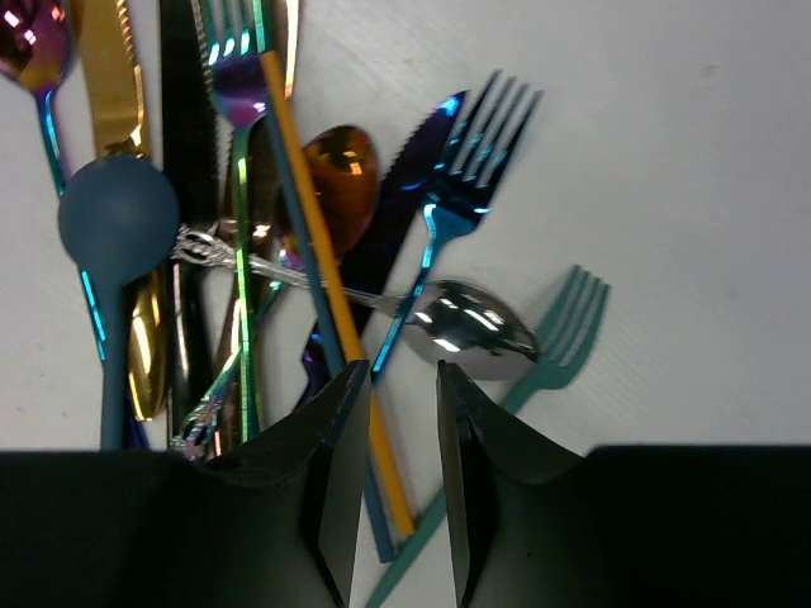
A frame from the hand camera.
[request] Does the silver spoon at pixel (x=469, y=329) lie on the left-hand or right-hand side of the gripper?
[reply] From what I can see, right.
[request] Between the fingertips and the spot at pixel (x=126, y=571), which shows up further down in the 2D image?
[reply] In the 2D image, the spot at pixel (x=126, y=571) appears further down.
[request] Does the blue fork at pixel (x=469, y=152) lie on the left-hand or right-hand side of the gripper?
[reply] From what I can see, right.
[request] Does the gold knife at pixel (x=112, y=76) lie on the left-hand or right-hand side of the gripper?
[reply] From what I can see, left.
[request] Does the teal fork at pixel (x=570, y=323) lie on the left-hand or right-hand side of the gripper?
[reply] From what I can see, right.
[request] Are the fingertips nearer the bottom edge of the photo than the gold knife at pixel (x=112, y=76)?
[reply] Yes.
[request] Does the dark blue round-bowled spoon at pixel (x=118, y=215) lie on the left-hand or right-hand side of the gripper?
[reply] From what I can see, left.
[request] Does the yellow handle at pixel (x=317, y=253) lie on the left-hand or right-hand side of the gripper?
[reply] From what I can see, left.
